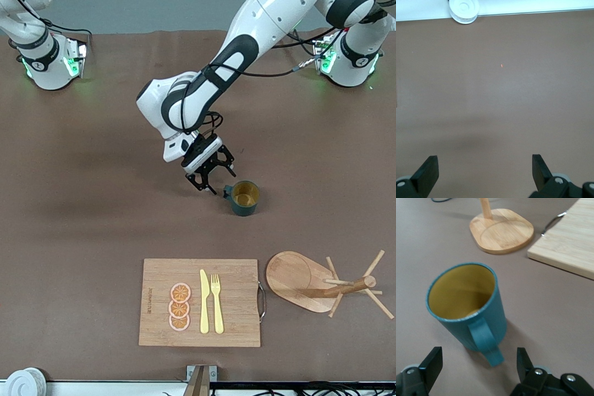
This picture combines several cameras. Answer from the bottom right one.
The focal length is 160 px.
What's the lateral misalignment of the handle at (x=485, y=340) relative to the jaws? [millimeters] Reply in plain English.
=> Estimate: 7 mm to the right.
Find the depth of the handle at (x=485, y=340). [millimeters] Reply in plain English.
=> Roughly 149 mm.
